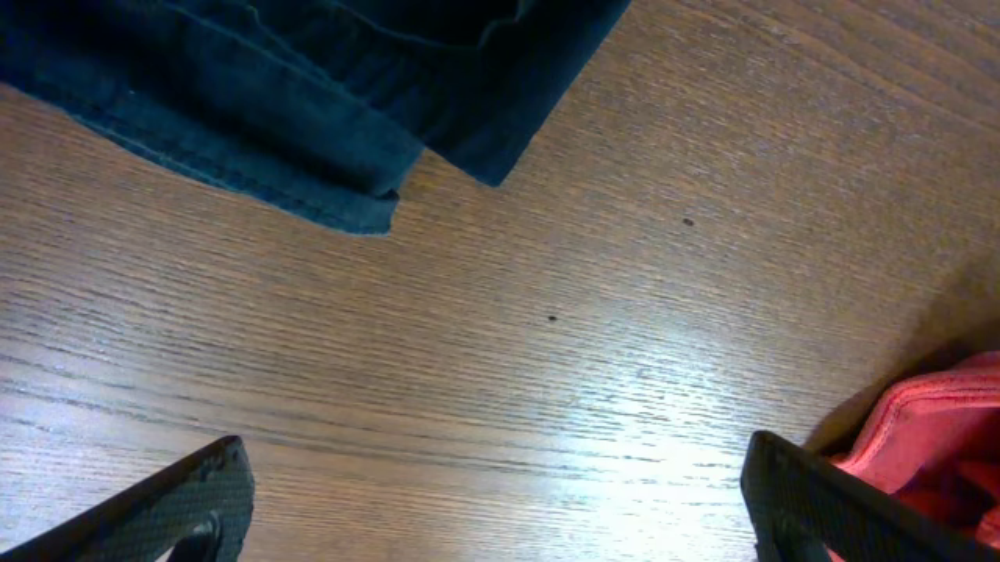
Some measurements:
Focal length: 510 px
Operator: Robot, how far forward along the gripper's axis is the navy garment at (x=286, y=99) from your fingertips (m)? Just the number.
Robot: 0.035
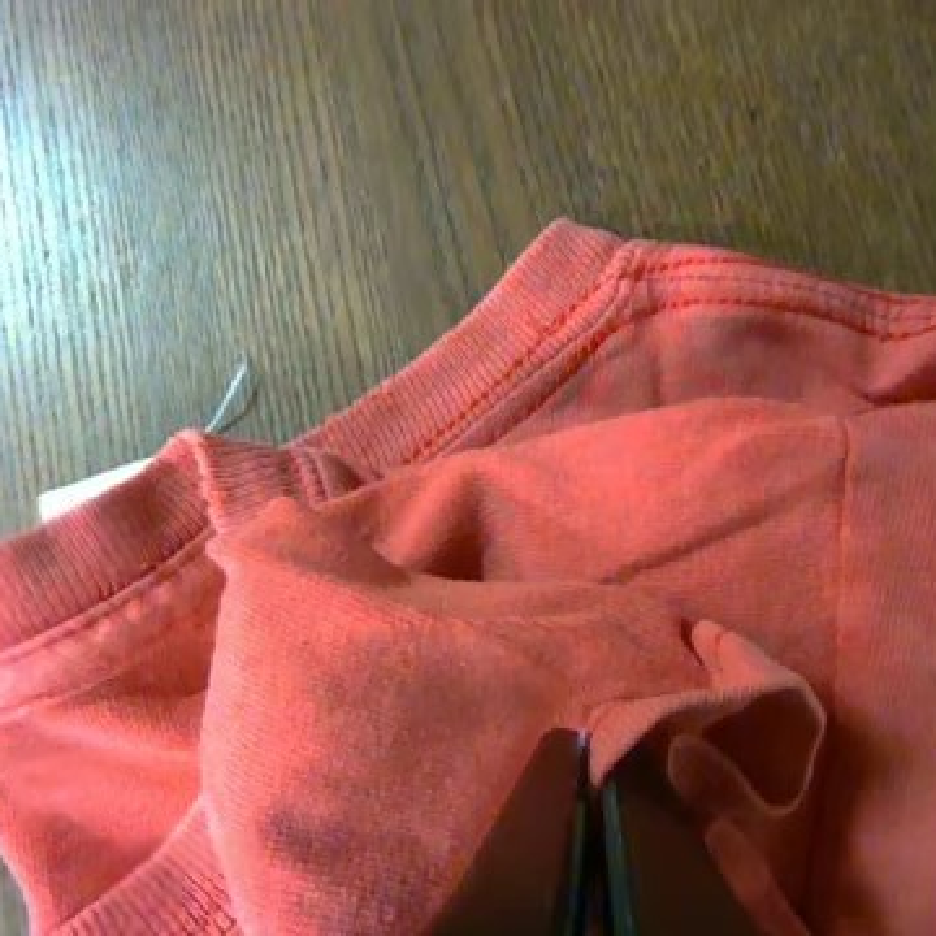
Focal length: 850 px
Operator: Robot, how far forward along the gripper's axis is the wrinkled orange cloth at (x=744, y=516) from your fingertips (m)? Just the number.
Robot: 0.024
